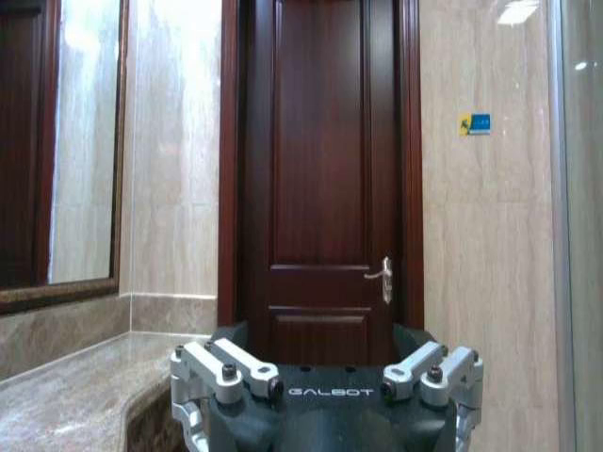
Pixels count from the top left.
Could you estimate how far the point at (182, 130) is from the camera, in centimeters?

Somewhere near 129 centimeters.

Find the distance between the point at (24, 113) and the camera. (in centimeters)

The camera is 76 centimeters from the point at (24, 113).

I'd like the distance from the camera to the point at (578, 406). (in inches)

42 inches from the camera.

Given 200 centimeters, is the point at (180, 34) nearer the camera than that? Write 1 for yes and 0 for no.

1

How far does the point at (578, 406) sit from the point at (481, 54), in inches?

I'd say 41 inches.

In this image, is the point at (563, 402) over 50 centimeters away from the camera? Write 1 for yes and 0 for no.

1

